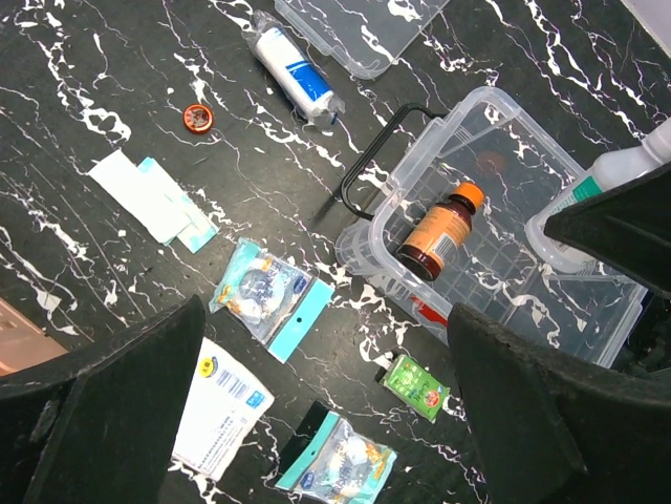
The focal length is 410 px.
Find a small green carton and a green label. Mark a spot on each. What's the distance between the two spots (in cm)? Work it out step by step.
Small green carton: pixel (406, 378), depth ≈ 38.4 cm
Green label: pixel (588, 188), depth ≈ 22.9 cm
Difference across the image ≈ 16.9 cm
Depth difference = 38.4 - 22.9 = 15.5 cm
Distance = √(difference across the image² + depth difference²) = √(16.9² + 15.5²) = 22.9 cm
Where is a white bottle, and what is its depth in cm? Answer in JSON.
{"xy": [613, 168], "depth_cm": 22.0}
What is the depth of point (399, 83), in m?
0.426
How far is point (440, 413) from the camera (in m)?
0.413
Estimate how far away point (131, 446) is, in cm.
9.6
